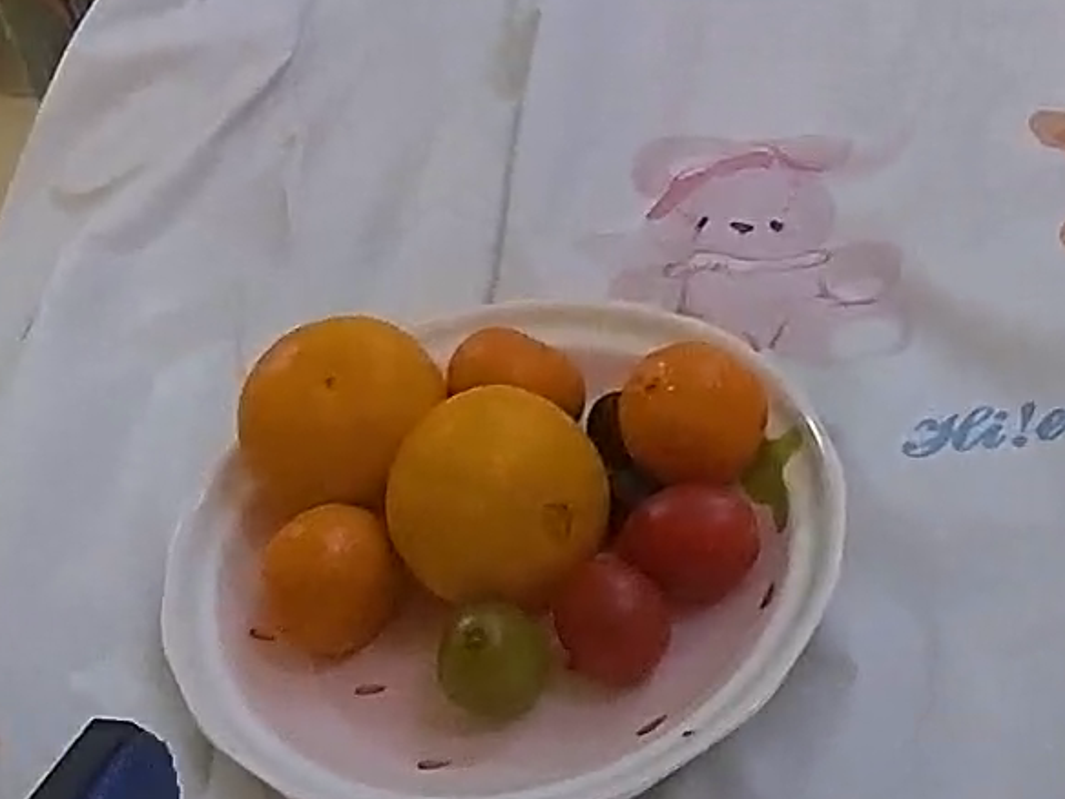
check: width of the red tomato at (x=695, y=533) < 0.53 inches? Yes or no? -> No
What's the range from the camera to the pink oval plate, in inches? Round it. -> Approx. 11 inches
